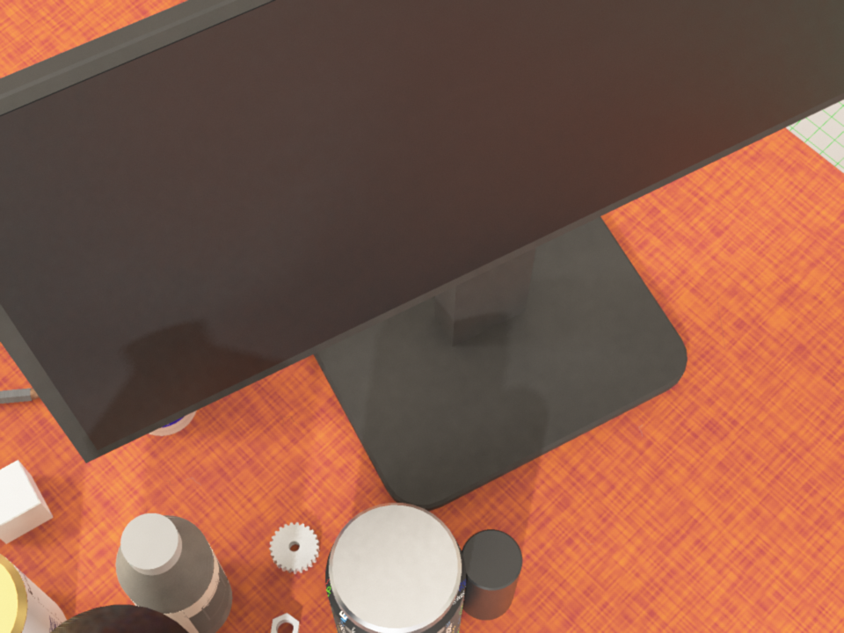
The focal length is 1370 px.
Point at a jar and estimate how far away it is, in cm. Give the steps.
Pixel: (396, 573)
Edge pixels: (325, 567), (465, 567)
Size in the image = 465 − 325 = 140 px
Real size ≈ 7.3 cm
Depth = focal length × real size / size in the image = 1370 × 7.3 / 140 = 71.4 cm
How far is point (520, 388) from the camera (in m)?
0.889
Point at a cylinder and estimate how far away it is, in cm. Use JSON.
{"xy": [491, 573], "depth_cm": 76.6}
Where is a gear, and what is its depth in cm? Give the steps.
Pixel: (298, 556)
Edge pixels: (275, 563), (313, 532)
Size in the image = √((313 − 275)² + (563 − 532)²) = 49 px
Real size ≈ 3.0 cm
Depth = focal length × real size / size in the image = 1370 × 3.0 / 49 = 83.9 cm
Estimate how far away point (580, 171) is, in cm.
74.0
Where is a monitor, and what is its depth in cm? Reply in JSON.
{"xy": [372, 200], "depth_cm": 65.1}
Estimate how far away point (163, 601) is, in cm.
74.0
